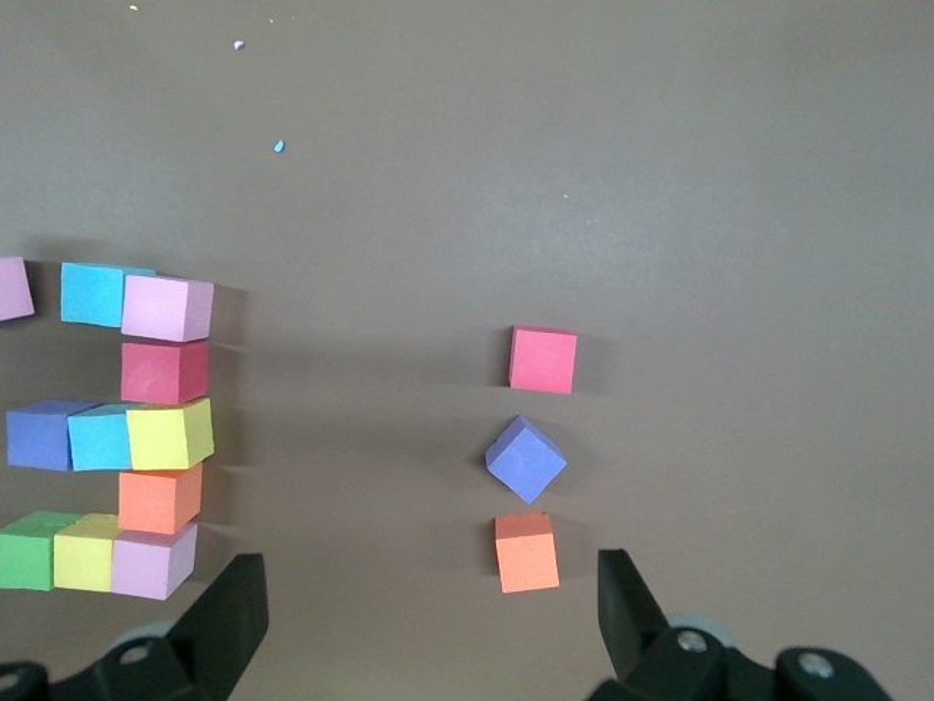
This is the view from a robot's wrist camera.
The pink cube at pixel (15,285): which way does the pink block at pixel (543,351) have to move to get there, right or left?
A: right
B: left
B: left
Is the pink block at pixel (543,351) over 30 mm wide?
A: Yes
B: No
A: Yes
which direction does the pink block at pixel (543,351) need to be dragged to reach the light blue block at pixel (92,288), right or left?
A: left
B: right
A: left
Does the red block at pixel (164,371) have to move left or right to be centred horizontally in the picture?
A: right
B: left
A: right
